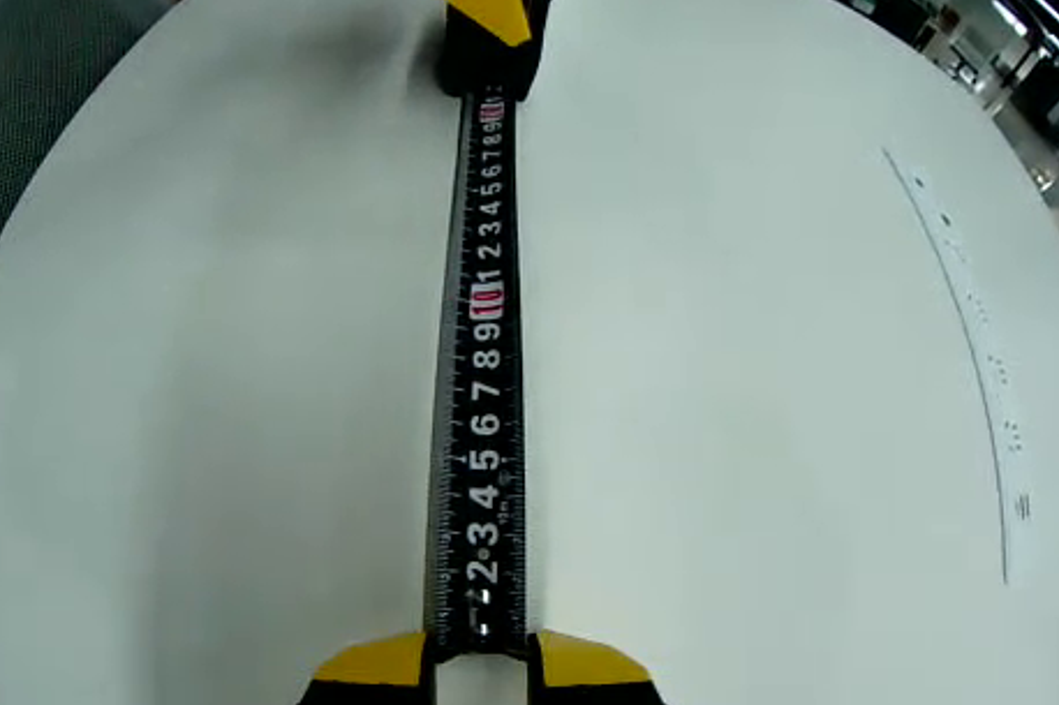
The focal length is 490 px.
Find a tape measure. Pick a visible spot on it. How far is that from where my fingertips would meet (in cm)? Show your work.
Where the fingertips would meet: at (504, 626), depth ≈ 12.5 cm
Tape measure: at (477, 475), depth ≈ 12.5 cm
Ahead = object depth - fingertip depth = 12.5 - 12.5 = 0.0 cm
Right of the fingertips ≈ -0.7 cm
Down from the fingertips ≈ -4.3 cm
Distance = sqrt(ahead^2 + right^2 + down^2) = sqrt(0.0^2 + (-0.7)^2 + (-4.3)^2) = 4.4 cm
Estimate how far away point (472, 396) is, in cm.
13.2
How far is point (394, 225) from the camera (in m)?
0.169
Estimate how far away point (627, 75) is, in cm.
21.5
